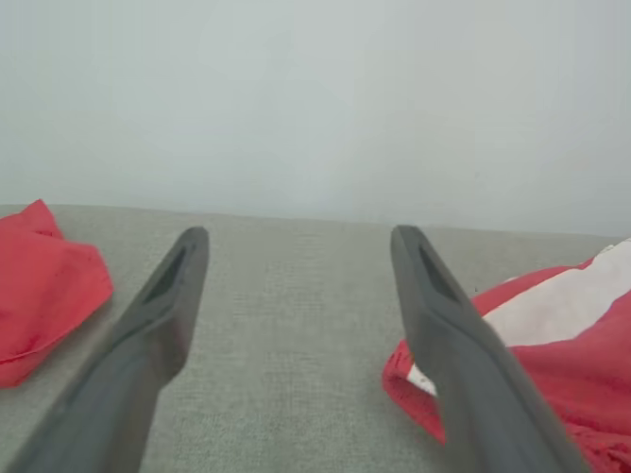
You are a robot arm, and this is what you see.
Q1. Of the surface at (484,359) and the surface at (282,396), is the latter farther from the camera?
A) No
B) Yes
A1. B) Yes

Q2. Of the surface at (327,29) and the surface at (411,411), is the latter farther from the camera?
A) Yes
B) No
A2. B) No

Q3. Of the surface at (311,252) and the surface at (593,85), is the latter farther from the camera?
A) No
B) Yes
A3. B) Yes

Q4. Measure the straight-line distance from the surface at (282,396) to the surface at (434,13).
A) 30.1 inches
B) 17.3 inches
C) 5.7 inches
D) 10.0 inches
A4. B) 17.3 inches

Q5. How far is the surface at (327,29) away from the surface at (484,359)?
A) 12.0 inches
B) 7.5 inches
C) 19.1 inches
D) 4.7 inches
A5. C) 19.1 inches

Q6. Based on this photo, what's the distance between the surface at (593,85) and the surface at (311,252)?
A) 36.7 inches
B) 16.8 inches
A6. B) 16.8 inches

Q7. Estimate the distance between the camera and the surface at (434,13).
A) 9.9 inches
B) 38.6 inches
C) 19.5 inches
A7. C) 19.5 inches

